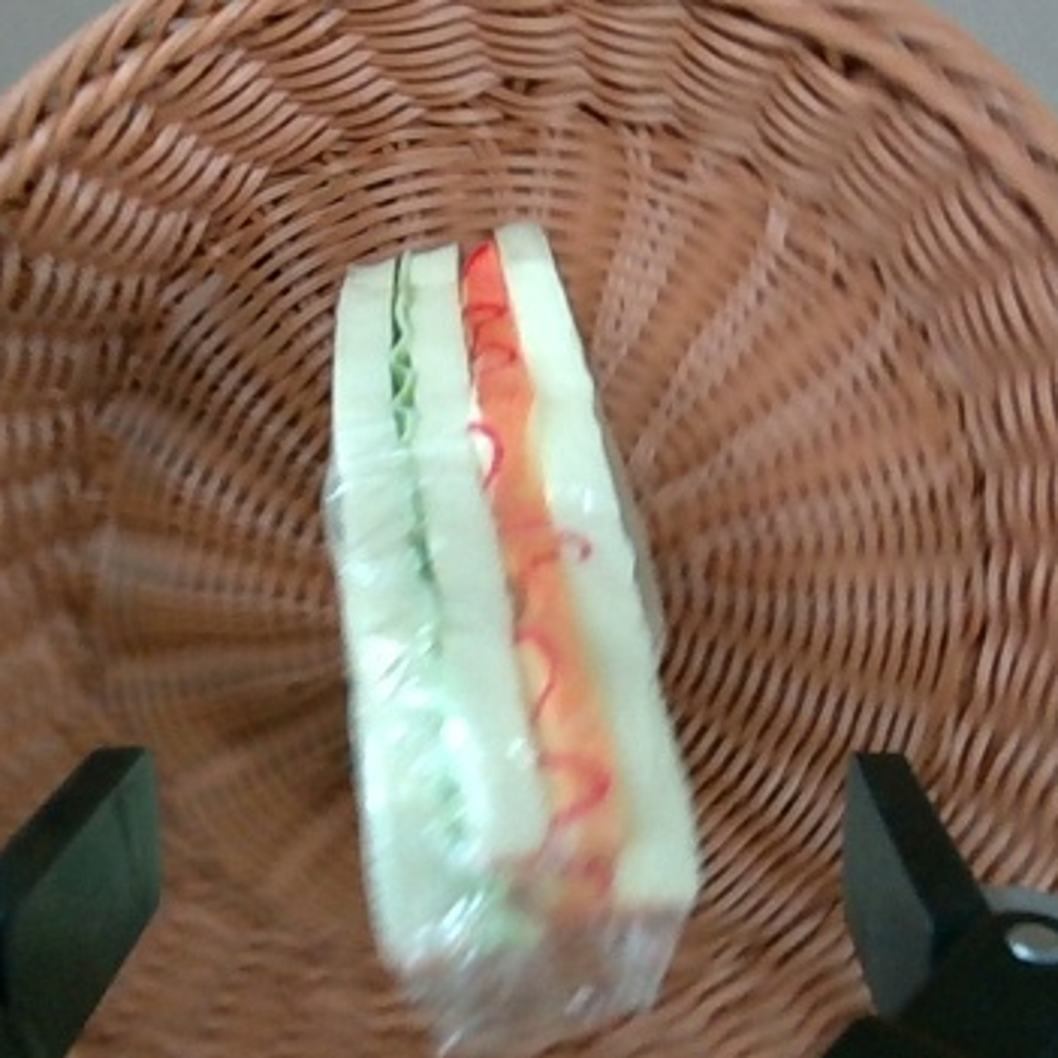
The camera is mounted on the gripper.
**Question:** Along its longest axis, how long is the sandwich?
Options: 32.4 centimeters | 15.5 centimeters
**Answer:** 15.5 centimeters

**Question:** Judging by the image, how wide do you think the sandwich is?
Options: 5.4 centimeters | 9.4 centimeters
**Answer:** 5.4 centimeters

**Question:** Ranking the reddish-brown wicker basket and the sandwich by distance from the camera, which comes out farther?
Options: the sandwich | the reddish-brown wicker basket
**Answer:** the reddish-brown wicker basket

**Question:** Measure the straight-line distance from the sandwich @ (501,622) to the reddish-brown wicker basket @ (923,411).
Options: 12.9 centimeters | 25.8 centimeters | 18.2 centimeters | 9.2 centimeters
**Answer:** 12.9 centimeters

